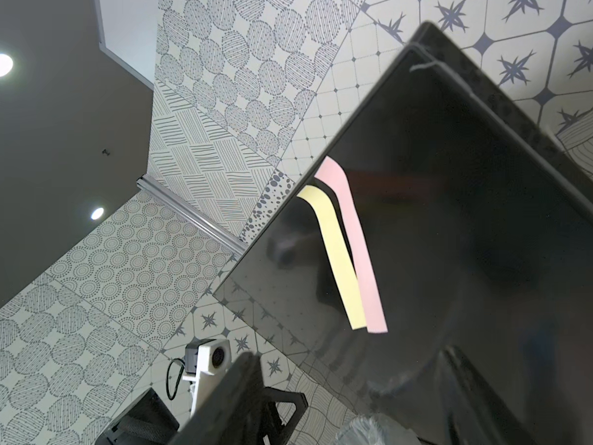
Input: How far from the camera would you say the yellow strip located at 341,267 is?
Output: 17.1 centimetres.
Input: Compute the up-down displacement of the loose-looking pink strip located at 328,174 from the gripper's pointing axis in the gripper frame.
Output: Up: 1.8 centimetres.
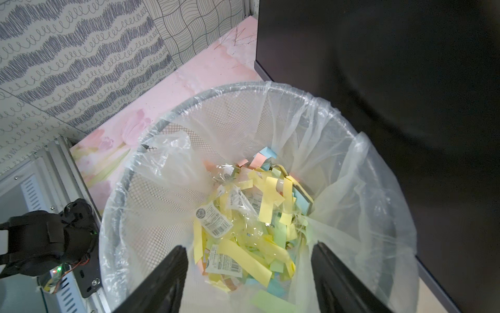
Input: How far from the camera would you say the sticky note located at 268,302 is?
Output: 17.7 centimetres.
Input: Compute the up-down displacement of the sticky note located at 268,302 from the gripper's pointing axis in the gripper frame.
Output: Down: 11.7 centimetres.
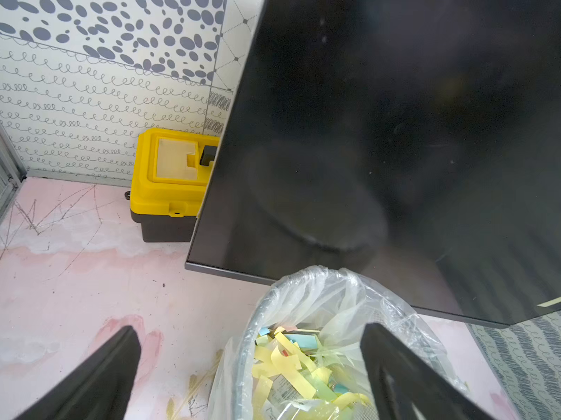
Input: How far from the camera would you say the yellow box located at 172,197 is?
Output: 39.9 centimetres.
Input: Compute the up-down displacement of the yellow strip located at 284,366 from the gripper's pointing axis in the gripper frame.
Output: Down: 25.9 centimetres.
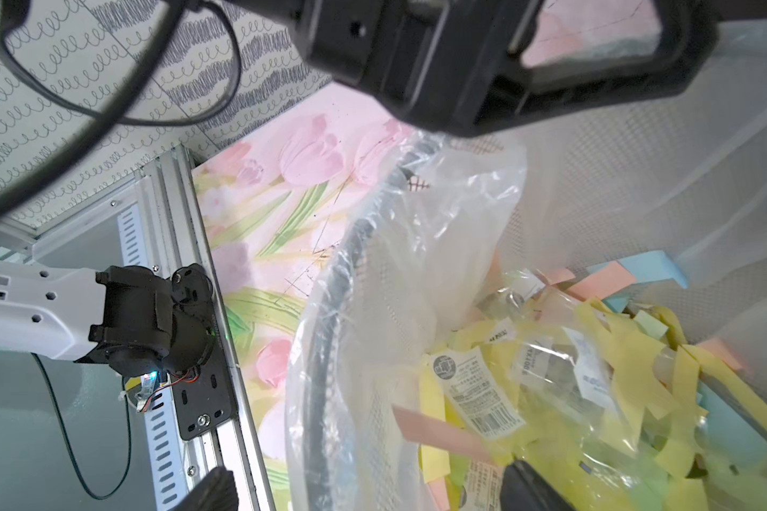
Input: How far from the camera would you say the sticky note located at 649,265 is?
Output: 22.4 centimetres.
